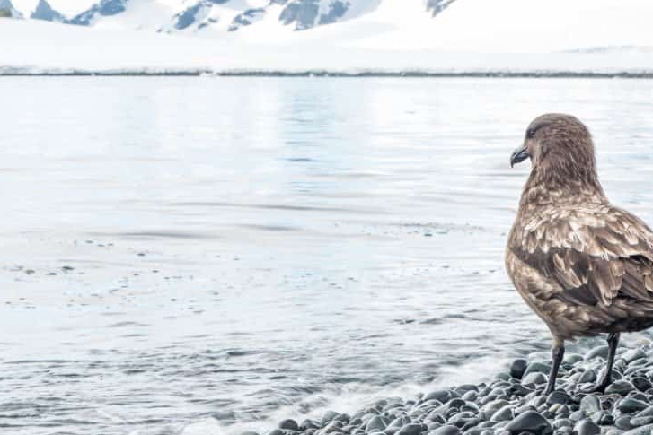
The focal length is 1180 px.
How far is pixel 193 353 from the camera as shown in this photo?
8.21 metres

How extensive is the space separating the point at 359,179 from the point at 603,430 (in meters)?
15.1

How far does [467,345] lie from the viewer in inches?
337

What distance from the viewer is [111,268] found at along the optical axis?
1160 cm

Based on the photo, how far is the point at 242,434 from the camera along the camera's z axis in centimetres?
611

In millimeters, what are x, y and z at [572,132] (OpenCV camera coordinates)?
(1374, -476, 6646)

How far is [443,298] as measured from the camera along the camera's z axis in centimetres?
1022

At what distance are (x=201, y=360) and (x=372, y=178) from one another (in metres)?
12.7

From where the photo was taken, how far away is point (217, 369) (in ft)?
25.6

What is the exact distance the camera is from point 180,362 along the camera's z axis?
7.97m

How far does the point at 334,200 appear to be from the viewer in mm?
17396

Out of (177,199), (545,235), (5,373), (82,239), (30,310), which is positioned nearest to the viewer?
(545,235)

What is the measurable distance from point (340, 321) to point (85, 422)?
10.1ft

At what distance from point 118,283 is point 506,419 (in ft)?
18.5

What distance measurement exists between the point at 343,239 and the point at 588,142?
6.94 metres

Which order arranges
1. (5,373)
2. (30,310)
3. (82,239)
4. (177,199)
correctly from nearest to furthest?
(5,373)
(30,310)
(82,239)
(177,199)

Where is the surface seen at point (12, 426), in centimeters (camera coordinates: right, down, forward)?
(-175, 117, 651)

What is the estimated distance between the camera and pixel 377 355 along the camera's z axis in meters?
8.28

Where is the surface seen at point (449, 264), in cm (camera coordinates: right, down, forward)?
(123, 47, 1185)

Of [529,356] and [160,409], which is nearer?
[160,409]

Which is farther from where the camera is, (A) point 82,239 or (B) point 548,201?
(A) point 82,239

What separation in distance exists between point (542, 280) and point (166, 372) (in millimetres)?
2859

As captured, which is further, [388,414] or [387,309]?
[387,309]
